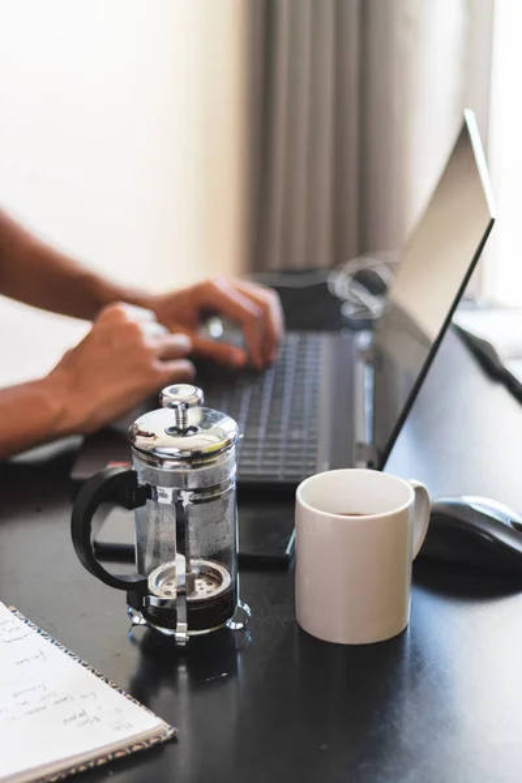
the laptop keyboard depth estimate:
1402 millimetres
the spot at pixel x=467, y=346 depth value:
1568 millimetres
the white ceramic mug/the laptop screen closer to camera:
The white ceramic mug
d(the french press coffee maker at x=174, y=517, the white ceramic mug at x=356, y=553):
120 millimetres
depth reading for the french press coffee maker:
998 millimetres
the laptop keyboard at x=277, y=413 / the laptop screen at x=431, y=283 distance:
192 millimetres
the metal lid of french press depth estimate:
1003 millimetres
